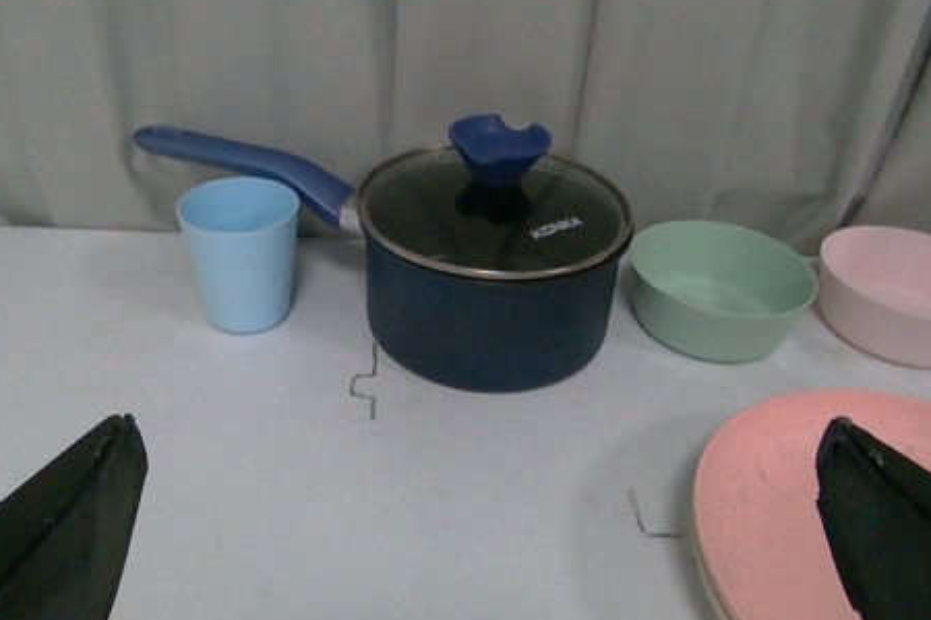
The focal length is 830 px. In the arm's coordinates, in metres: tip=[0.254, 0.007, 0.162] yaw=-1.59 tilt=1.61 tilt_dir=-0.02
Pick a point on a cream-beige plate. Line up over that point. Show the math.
Cream-beige plate: at (729, 616)
Where the gripper would land: below the picture
Gap right in the picture ≈ 0.144 m
Gap up in the picture ≈ 0.154 m
Picture right, in the arm's axes = (cos(yaw), sin(yaw)) = (cos(-1.59), sin(-1.59)) = (-0.019, -1.000)
Picture up, in the arm's axes = (-sin(yaw), cos(yaw)) = (1.000, -0.019)
Move = gap right × picture right + gap up × picture up = 0.144 × (-0.019, -1.000) + 0.154 × (1.000, -0.019) = (0.151, -0.147) m
Target = tip + move = (0.254, 0.007) + (0.151, -0.147) = (0.405, -0.140) m
Length of the move = √(0.151² + (-0.147)²) = 0.211 m
Lined up to begin with (within 0.02 m)? 0.211 ≥ 0.02, so no
